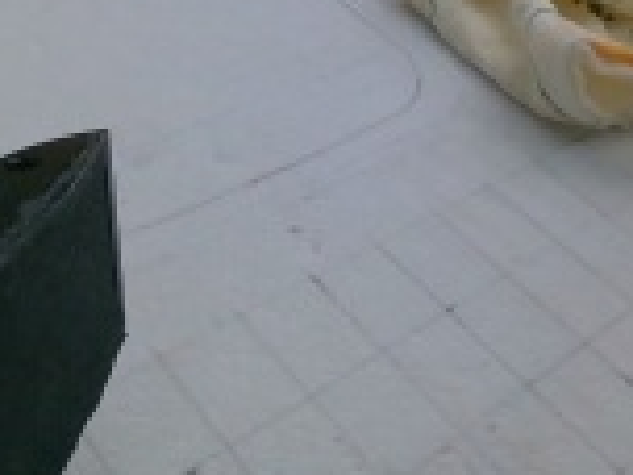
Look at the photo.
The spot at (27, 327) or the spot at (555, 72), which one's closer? The spot at (27, 327).
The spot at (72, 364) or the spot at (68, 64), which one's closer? The spot at (72, 364).
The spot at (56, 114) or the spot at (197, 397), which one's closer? The spot at (197, 397).
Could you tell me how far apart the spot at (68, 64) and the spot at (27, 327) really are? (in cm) 18.0 centimetres.
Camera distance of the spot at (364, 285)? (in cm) 20.1 centimetres.
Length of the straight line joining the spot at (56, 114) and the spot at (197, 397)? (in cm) 9.1 centimetres.
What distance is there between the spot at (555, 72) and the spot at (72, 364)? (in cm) 18.7 centimetres.
